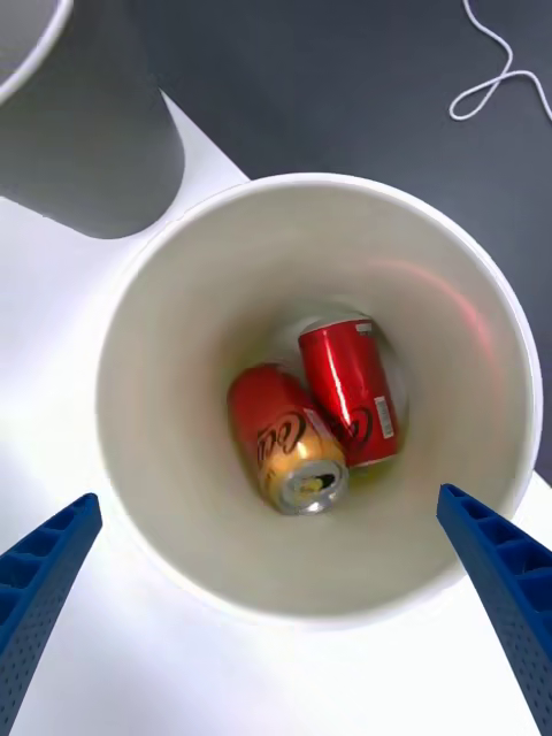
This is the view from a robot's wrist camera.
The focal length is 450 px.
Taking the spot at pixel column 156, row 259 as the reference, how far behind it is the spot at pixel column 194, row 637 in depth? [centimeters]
The spot at pixel column 194, row 637 sits 20.8 cm further back.

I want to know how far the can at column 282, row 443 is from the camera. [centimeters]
32.1 cm or so.

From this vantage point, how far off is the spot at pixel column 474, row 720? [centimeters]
Roughly 39.2 cm from the viewpoint.

